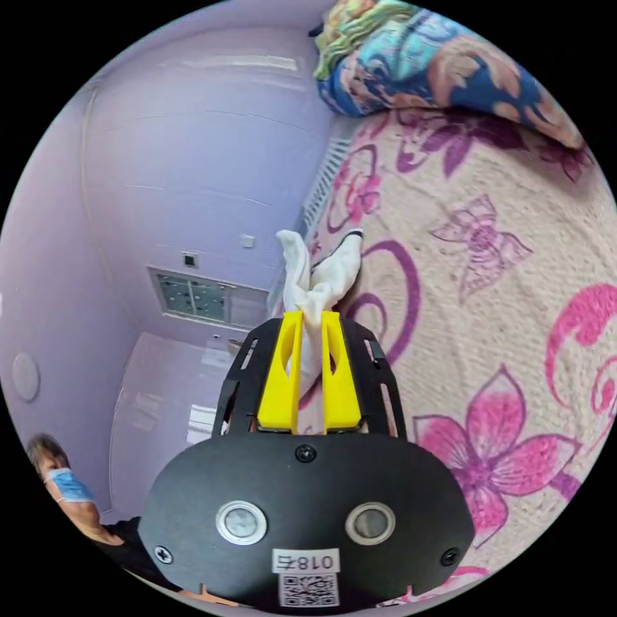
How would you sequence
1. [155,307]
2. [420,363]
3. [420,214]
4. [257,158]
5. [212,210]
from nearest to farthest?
[420,363], [420,214], [257,158], [212,210], [155,307]

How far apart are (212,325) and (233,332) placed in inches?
11.41

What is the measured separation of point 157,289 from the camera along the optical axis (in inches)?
62.89

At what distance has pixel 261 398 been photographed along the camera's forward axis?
2.62 inches

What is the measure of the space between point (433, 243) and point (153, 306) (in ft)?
8.917

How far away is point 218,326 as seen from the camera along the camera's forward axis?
2.121 metres

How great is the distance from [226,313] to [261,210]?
1.289 metres

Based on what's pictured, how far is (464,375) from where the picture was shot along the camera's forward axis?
0.094 metres

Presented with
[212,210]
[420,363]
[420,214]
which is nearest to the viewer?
[420,363]

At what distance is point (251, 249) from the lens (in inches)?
50.89

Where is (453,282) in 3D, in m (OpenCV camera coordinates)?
(0.114, -0.026, 0.118)

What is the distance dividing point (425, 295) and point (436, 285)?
1.4 cm

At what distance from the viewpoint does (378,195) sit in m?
0.241

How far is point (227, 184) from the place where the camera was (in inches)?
35.31

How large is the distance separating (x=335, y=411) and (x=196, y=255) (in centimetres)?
165.6

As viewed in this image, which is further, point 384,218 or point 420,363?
point 384,218

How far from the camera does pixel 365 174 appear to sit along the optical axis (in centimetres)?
29.2

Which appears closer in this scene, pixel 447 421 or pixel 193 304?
pixel 447 421

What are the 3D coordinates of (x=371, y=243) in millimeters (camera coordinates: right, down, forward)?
(89, -104, 245)

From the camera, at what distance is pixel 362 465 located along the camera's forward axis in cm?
4.0

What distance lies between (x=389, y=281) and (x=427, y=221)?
0.259 feet

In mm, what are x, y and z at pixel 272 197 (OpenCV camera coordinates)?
(-243, -734, 990)

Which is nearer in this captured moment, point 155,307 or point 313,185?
point 313,185
